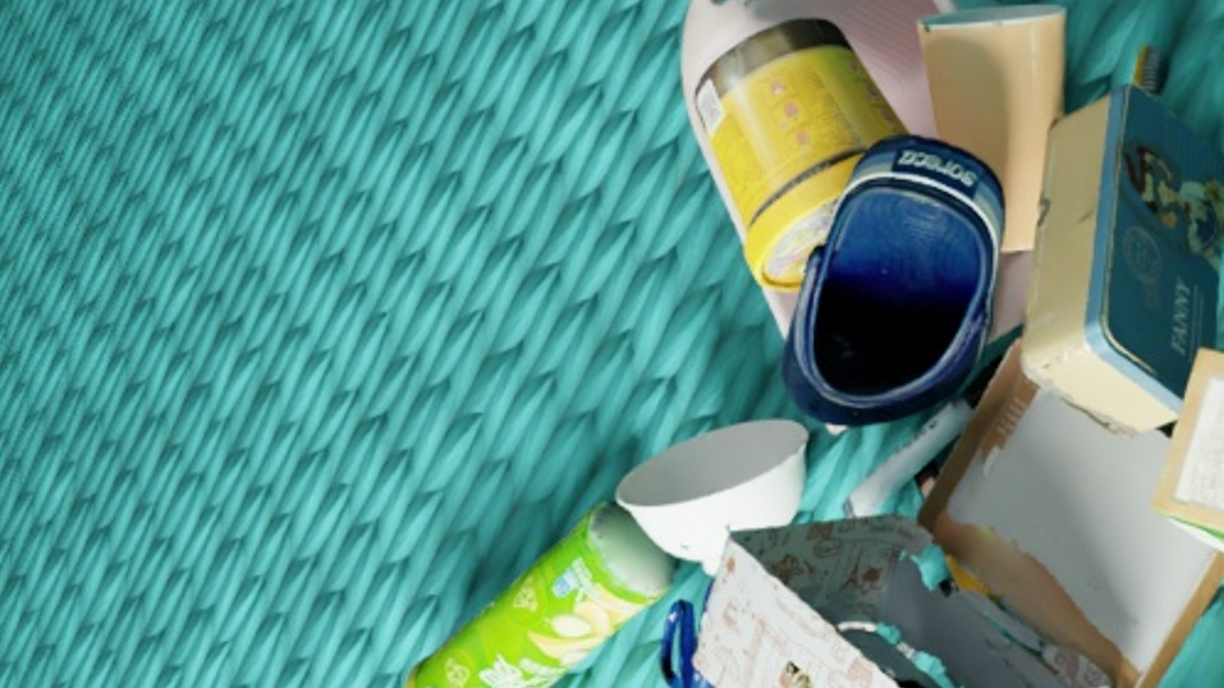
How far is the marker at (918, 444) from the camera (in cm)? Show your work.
Edges: (844, 513), (1010, 351)
Actual size across the view ~ 12.9 cm
Size in pixels = sqrt((1010 - 844)**2 + (513 - 351)**2) = 232 px
Focal length ~ 2260 px
Depth = focal length * actual size / size in pixels = 2260 * 12.9 / 232 = 125.7 cm
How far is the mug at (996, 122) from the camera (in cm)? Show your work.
Edges: (1010, 6), (1010, 255)
Actual size across the view ~ 13.1 cm
Size in pixels = 255 - 6 = 249 px
Depth = focal length * actual size / size in pixels = 2260 * 13.1 / 249 = 118.9 cm
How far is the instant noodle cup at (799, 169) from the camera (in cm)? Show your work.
Edges: (713, 62), (825, 234)
Actual size across the view ~ 11.3 cm
Size in pixels = sqrt((825 - 713)**2 + (234 - 62)**2) = 205 px
Depth = focal length * actual size / size in pixels = 2260 * 11.3 / 205 = 124.6 cm
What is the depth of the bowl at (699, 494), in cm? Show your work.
Edges: (646, 536), (808, 430)
Actual size across the view ~ 11.5 cm
Size in pixels = sqrt((808 - 646)**2 + (536 - 430)**2) = 194 px
Depth = focal length * actual size / size in pixels = 2260 * 11.5 / 194 = 134.0 cm
